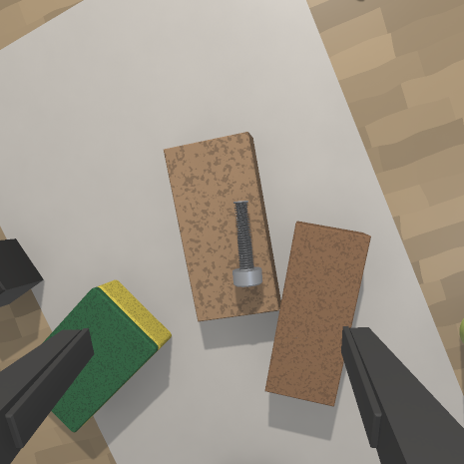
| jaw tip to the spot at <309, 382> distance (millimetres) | 129 |
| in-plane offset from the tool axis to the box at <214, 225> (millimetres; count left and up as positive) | 18, 9 |
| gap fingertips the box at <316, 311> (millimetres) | 113 |
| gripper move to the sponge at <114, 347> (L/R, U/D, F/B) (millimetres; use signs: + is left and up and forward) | 89, -75, 103 |
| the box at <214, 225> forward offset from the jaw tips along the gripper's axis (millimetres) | 123 |
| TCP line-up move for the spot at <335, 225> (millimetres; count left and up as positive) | -66, 6 |
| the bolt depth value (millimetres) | 230 |
